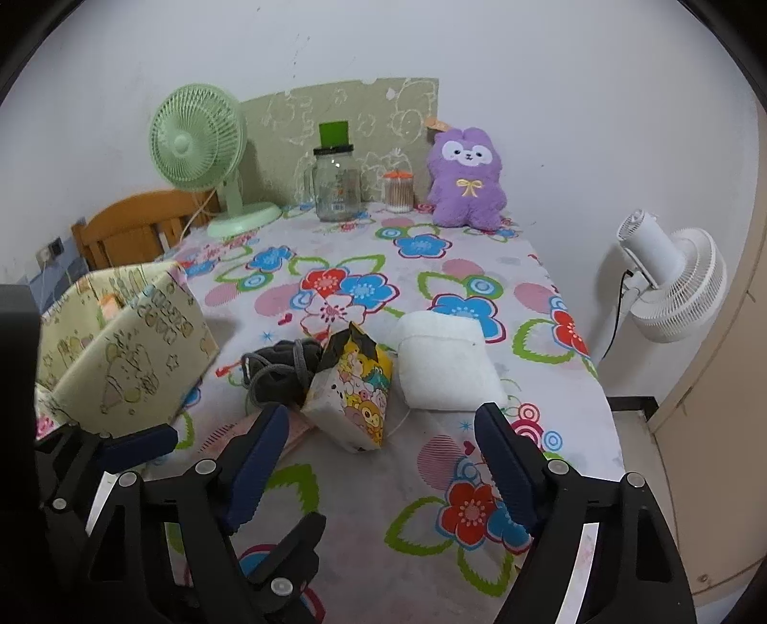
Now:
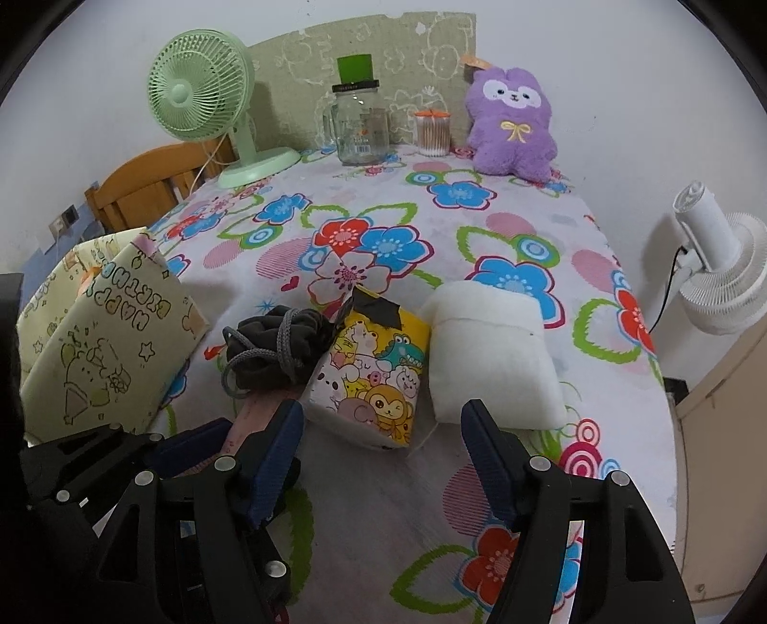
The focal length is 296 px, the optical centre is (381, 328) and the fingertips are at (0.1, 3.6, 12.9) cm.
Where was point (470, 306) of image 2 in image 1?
[426, 327]
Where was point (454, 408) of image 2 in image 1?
[419, 396]
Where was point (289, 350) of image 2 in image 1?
[305, 365]
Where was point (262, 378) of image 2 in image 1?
[281, 388]
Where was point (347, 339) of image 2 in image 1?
[348, 362]
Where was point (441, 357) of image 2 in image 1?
[406, 363]
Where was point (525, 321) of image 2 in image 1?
[468, 335]
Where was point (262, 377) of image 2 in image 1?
[281, 387]
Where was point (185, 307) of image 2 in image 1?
[203, 331]
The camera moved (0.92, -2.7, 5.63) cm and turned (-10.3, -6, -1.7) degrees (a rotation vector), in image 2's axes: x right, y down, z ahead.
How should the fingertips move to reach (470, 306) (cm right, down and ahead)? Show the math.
Same point in image 1: (426, 327)
Lens distortion: small
With the camera's turn undone = (426, 327) rotated by (10.3, 6, 1.7) degrees = (460, 274)
Disparity in y = 274 - 306 = -32 px
Pixels from centre = 274 - 328 = -54 px
Depth = (focal length * move down - pixels from centre * move ahead) / disparity = (296 * (-2.7) - (-54) * 5.63) / (-32) = (-799.2 - (-304.02)) / (-32) = -495.18 / (-32) = 15.5 cm
Right of the camera = (x - centre x) * depth / focal length = (470 - 381) * 15.5 / 296 = 4.7 cm
Down from the camera = (y - centre y) * depth / focal length = (306 - 328) * 15.5 / 296 = -1.2 cm
Offset = (right, down, depth) - fingertips = (4.7, -1.2, 15.5) - (0.1, 3.6, 12.9) = (4.6, -4.8, 2.6) cm
Between the fingers? no
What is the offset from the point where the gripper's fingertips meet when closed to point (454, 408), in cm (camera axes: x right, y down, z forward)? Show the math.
Same point in image 1: (419, 396)
Lens distortion: small
With the camera's turn undone = (419, 396) rotated by (10.3, 6, 1.7) degrees = (449, 344)
Disparity in y = 344 - 408 = -64 px
Pixels from centre = 344 - 328 = 16 px
Depth = (focal length * move down - pixels from centre * move ahead) / disparity = (296 * (-2.7) - 16 * 5.63) / (-64) = (-799.2 - 90.08) / (-64) = -889.28 / (-64) = 13.9 cm
Right of the camera ≈ 3.6 cm
Down from the camera ≈ 3.9 cm
Offset = (right, down, depth) - fingertips = (3.6, 3.9, 13.9) - (0.1, 3.6, 12.9) = (3.5, 0.3, 1.0) cm
Between the fingers? maybe
